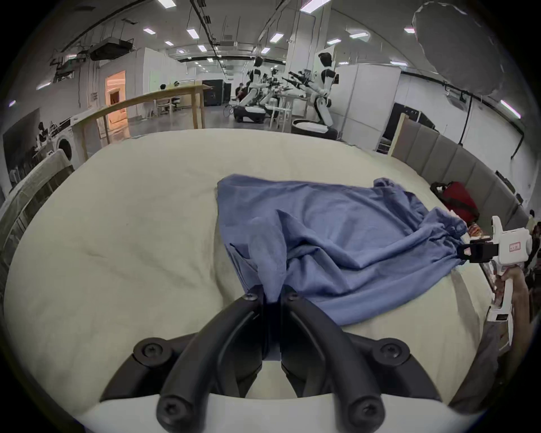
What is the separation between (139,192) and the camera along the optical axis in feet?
0.877

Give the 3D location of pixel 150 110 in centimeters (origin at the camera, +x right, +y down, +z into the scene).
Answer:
(-451.2, -397.2, 396.7)

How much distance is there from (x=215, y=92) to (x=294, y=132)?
6.261 m

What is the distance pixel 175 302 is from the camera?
0.448 ft

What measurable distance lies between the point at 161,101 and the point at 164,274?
6621mm

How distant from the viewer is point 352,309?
0.424 feet

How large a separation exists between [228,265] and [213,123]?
378.9 cm

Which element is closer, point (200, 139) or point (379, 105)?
point (200, 139)

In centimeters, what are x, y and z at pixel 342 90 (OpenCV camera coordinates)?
(153.2, -271.6, 249.8)

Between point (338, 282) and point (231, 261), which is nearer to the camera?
point (338, 282)

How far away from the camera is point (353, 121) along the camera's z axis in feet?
8.168

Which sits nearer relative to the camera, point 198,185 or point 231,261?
point 231,261

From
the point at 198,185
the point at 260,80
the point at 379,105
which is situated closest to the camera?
the point at 198,185

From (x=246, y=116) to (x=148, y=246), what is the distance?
3.540 meters

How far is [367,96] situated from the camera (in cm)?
197.5

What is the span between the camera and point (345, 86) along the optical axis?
93.30 inches

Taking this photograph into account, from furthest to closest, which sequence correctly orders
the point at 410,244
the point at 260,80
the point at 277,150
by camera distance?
the point at 260,80 → the point at 277,150 → the point at 410,244

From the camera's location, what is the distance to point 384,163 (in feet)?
2.358

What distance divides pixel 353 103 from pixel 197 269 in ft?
11.761

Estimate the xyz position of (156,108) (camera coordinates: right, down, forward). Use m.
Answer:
(-4.265, -4.072, 4.063)

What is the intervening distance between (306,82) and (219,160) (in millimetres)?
2065

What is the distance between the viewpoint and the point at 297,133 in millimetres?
2168

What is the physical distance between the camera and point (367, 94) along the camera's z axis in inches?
76.83
